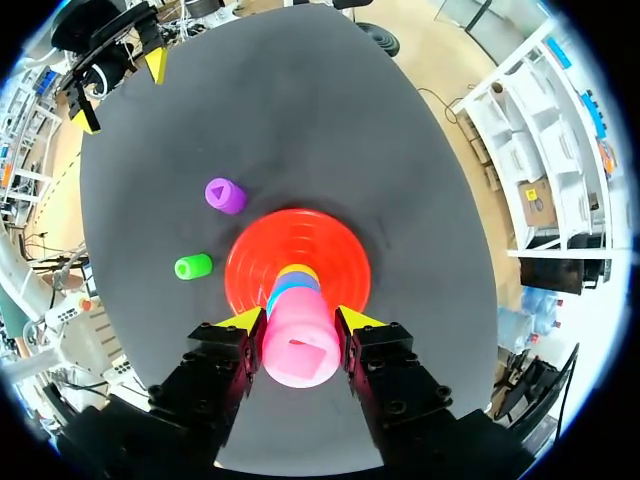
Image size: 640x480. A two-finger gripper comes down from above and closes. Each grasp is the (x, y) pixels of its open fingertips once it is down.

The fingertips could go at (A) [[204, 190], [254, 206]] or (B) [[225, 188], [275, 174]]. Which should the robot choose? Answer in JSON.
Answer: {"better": "A", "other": "finger_hits_object"}

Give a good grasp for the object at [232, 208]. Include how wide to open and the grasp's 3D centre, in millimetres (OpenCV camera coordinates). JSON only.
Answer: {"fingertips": [[218, 218], [241, 178]], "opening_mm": 52, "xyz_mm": [-89, -40, 228]}

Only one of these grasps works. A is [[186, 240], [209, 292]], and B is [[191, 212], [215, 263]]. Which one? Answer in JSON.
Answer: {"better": "A", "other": "slips"}

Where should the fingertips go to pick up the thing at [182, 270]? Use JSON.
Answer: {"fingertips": [[192, 247], [201, 284]]}

